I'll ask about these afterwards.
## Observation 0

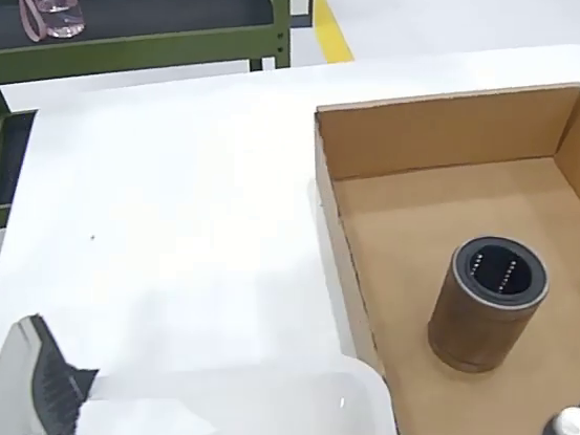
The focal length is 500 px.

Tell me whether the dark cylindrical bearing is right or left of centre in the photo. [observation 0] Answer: right
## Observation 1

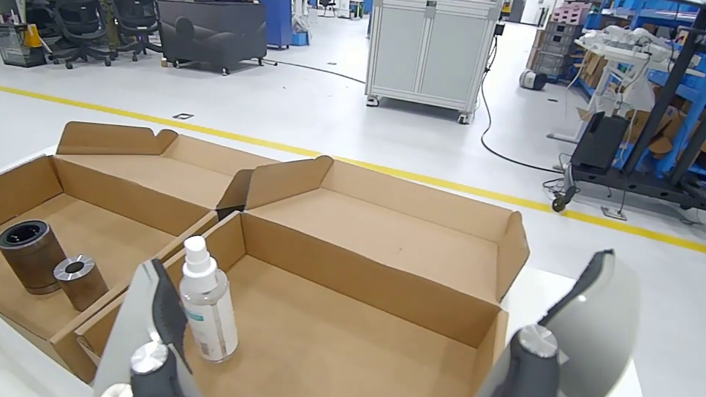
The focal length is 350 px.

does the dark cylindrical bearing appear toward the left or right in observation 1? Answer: left
